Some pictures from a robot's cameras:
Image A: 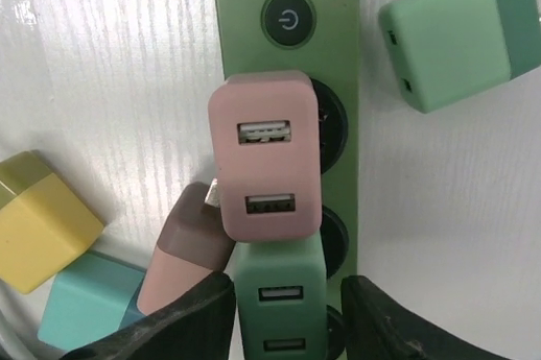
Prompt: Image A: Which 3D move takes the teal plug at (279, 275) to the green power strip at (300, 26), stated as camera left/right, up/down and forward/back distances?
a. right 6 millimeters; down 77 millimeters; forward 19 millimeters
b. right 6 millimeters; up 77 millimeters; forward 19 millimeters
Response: b

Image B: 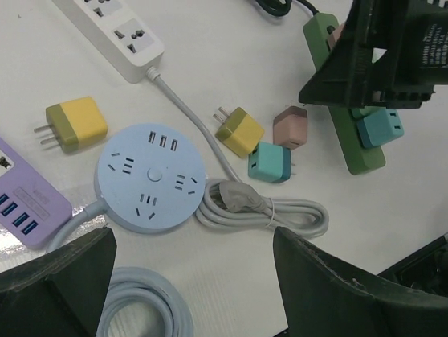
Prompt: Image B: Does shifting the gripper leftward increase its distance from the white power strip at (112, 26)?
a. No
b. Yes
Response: a

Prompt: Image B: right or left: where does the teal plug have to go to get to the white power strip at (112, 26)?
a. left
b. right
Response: a

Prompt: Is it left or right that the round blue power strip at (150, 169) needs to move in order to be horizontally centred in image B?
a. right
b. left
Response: a

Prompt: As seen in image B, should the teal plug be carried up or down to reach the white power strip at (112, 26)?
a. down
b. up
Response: b

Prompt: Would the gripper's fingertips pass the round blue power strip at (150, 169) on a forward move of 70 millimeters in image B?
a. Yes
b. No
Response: b

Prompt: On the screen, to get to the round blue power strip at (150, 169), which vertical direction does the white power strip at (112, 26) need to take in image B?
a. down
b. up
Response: a

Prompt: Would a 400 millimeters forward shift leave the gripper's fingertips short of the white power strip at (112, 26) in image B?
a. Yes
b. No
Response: b

